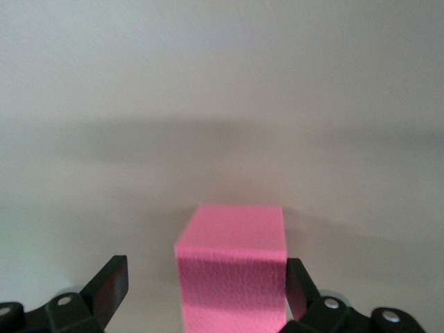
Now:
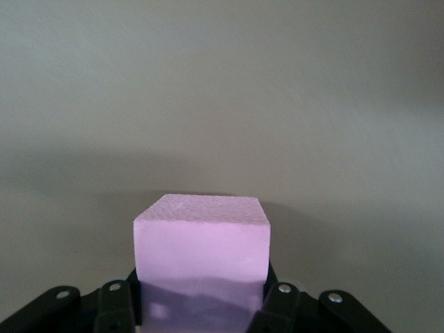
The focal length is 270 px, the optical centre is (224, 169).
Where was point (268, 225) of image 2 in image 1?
moved
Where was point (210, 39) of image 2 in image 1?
out of view
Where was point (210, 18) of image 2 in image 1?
out of view
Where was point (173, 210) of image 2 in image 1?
moved
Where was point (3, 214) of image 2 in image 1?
out of view
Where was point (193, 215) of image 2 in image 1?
moved
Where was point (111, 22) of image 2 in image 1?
out of view
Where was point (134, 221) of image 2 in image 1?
moved
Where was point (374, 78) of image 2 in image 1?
out of view
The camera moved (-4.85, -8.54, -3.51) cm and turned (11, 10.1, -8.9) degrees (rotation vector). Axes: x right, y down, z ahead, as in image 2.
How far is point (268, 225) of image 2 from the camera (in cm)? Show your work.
Match in image 1: it moved, so can't triangulate
Depth by eye: about 11.3 cm
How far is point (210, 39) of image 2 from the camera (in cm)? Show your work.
Match in image 1: out of view, so can't triangulate
Depth by eye: about 18.8 cm
